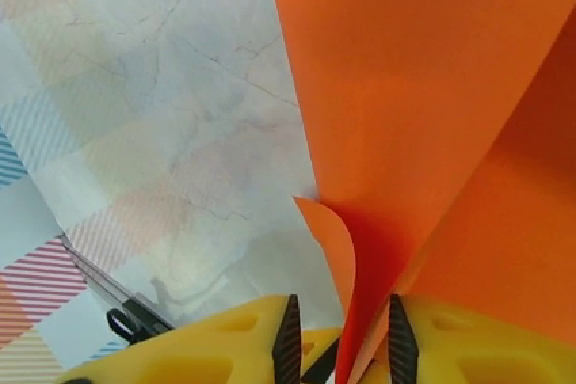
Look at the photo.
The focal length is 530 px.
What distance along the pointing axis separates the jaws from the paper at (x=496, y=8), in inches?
1.0 inches.
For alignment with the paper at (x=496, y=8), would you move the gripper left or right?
Right.
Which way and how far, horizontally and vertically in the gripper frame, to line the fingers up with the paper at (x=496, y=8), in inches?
Right: 1.1 inches and up: 1.9 inches.
